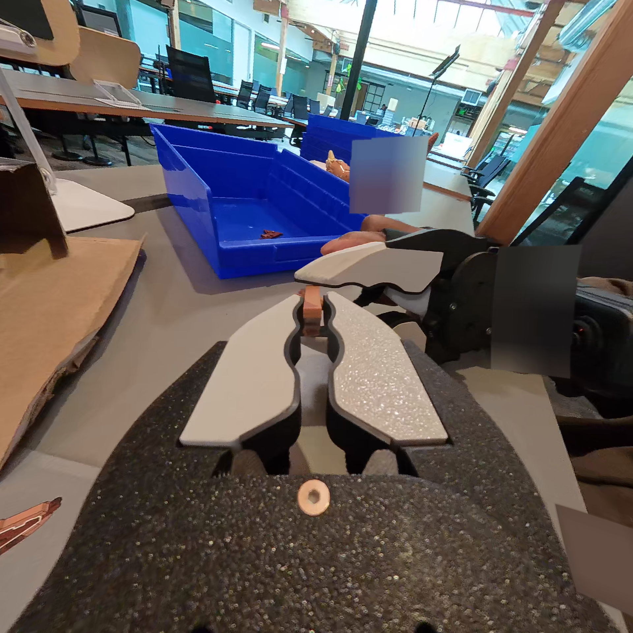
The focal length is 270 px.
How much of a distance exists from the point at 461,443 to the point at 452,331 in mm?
136

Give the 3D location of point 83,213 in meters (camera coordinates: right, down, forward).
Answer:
(-0.303, -0.134, 0.345)

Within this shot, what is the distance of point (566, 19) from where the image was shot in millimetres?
4038

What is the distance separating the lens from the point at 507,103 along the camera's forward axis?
14.425 feet

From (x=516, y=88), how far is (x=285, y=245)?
6.25 m

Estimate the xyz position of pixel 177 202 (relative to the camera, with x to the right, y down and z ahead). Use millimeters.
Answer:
(-202, -166, 387)

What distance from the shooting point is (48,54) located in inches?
12.65

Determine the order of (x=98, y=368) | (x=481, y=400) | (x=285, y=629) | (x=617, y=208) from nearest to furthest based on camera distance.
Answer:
(x=285, y=629) < (x=98, y=368) < (x=481, y=400) < (x=617, y=208)

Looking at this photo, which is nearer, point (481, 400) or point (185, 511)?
point (185, 511)

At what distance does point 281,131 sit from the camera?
2831 millimetres

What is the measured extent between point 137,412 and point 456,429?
19.1 cm

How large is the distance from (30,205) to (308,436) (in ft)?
1.12

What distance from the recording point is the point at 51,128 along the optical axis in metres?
1.21

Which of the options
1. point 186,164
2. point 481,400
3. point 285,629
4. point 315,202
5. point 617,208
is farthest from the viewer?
point 617,208

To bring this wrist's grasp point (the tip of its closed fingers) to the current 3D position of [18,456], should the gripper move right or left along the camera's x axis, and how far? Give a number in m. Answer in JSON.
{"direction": "left", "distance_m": 0.160}

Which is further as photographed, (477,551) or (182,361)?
(182,361)

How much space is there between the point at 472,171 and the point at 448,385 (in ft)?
17.15

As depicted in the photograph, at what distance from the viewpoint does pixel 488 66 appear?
16.133 ft

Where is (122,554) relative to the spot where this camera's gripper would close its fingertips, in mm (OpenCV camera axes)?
(-30, 48, -101)

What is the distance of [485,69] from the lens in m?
4.96

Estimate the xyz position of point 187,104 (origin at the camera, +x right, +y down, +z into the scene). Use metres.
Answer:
(-1.019, -1.673, 2.092)

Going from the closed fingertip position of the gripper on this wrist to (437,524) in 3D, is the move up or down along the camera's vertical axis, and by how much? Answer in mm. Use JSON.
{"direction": "down", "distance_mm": 45}

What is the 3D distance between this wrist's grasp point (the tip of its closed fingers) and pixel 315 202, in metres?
0.34

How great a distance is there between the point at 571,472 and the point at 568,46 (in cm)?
675.0

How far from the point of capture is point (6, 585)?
0.344 feet

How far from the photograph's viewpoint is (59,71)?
7.802 ft

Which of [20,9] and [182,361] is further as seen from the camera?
[20,9]
